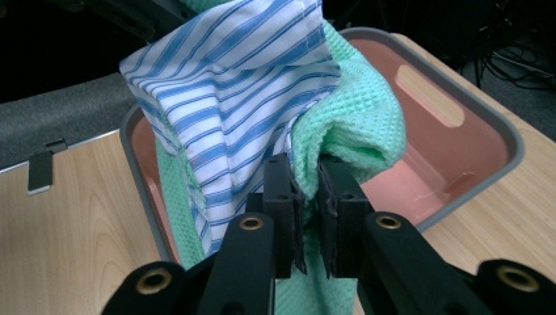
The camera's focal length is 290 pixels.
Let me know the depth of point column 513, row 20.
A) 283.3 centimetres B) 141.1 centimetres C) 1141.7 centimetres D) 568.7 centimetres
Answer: B)
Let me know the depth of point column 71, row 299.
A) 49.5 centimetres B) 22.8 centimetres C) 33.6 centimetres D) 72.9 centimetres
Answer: B)
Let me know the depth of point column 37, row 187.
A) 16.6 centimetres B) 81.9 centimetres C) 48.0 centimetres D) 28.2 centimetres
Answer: D)
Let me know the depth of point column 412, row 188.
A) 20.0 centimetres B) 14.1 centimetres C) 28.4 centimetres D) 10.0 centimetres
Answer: C)
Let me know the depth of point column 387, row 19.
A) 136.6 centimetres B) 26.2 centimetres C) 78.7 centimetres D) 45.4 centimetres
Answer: A)
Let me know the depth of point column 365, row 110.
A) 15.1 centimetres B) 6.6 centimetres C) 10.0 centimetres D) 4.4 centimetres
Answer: C)
